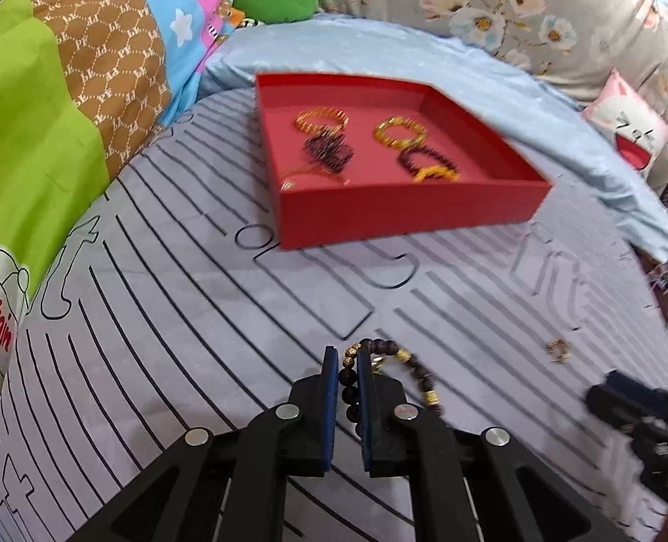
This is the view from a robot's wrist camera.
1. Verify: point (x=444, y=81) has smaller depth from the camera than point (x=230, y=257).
No.
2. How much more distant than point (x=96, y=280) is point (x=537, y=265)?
60 mm.
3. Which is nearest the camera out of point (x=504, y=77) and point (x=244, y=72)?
Point (x=244, y=72).
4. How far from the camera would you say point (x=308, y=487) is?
110 mm.
